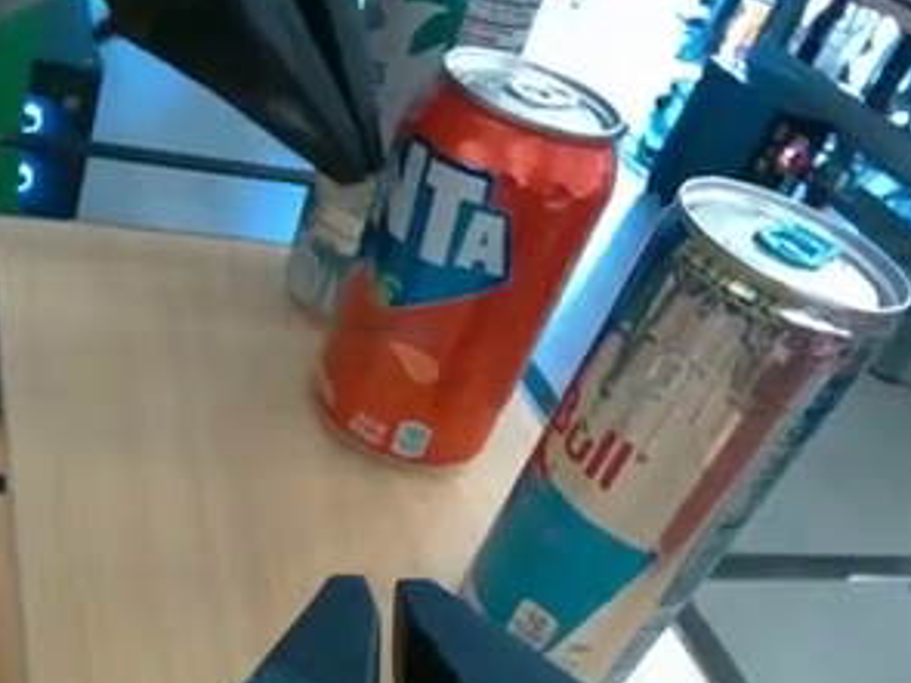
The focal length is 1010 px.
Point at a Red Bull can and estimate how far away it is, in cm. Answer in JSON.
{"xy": [764, 298], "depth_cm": 19.4}
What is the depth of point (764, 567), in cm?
206.3
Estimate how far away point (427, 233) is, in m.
0.29
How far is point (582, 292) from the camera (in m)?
2.84
